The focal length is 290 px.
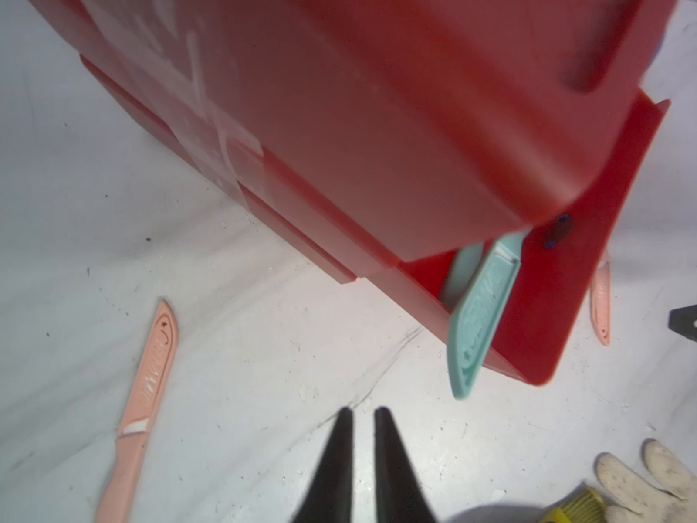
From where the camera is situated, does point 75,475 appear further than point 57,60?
No

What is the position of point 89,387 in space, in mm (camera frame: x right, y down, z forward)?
(-179, 82, 218)

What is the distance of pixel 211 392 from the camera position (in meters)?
0.230

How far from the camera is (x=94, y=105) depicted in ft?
0.790

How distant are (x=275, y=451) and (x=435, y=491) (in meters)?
0.141

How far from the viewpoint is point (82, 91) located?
240mm

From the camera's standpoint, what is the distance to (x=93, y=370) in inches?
8.64

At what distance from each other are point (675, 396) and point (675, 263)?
147 millimetres

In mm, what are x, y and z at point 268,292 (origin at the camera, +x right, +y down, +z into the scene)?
(-65, 24, 246)

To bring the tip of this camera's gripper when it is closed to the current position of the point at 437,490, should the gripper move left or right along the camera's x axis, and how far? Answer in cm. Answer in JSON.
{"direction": "right", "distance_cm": 7.1}

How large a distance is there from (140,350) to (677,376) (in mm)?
543

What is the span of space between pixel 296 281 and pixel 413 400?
5.57 inches

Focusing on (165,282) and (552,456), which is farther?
(552,456)

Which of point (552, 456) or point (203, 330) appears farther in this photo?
point (552, 456)

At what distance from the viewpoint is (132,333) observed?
0.742 ft

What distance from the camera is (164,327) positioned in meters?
0.227

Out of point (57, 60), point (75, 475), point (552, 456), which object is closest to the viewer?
point (75, 475)

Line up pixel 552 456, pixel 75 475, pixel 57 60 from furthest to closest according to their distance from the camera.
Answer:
pixel 552 456, pixel 57 60, pixel 75 475

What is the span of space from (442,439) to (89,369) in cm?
27.8

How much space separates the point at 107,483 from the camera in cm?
20.7

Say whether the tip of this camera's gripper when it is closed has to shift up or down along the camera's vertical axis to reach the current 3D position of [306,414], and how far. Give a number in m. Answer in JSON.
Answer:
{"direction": "down", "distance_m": 0.065}

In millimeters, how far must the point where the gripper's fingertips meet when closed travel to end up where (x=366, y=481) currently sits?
189

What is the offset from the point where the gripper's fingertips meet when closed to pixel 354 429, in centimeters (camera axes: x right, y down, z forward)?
(-0.1, 8.0, 14.9)

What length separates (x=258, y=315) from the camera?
0.796 ft

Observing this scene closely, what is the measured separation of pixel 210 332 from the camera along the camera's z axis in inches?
9.26

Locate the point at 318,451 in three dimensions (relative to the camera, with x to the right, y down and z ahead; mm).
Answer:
(-23, 142, 238)

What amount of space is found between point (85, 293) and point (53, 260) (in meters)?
0.031
